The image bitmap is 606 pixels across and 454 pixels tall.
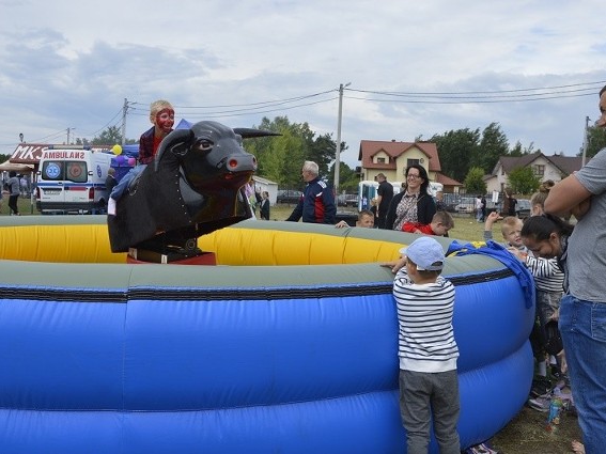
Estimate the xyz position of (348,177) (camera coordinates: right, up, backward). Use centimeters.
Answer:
(434, 464, -5761)

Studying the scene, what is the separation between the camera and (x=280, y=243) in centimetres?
567

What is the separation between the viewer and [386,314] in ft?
9.11

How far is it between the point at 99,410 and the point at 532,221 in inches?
92.5

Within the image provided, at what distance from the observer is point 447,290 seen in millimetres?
2714

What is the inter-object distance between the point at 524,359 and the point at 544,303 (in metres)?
0.45

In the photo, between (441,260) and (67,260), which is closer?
(441,260)

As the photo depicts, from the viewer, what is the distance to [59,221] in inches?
223

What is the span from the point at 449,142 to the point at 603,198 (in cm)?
6777

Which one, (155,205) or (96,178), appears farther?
(96,178)

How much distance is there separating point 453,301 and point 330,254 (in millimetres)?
2626

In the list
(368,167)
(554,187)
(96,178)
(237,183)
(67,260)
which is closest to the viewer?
(554,187)

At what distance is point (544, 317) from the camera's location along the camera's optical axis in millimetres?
3929

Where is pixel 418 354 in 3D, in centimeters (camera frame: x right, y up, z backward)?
(51, -56, -270)

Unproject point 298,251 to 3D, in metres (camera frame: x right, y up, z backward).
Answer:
(-0.04, -0.23, -5.60)

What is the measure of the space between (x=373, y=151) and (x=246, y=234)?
158ft

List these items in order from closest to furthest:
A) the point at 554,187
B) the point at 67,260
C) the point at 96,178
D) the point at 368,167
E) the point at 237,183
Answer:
1. the point at 554,187
2. the point at 237,183
3. the point at 67,260
4. the point at 96,178
5. the point at 368,167

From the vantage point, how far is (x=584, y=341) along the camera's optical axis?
2370 mm

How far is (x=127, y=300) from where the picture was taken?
8.17ft

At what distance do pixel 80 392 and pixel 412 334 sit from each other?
1413mm

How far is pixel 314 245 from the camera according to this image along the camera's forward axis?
18.1 ft

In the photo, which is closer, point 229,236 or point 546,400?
point 546,400

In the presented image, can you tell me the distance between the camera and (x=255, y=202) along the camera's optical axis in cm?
1227
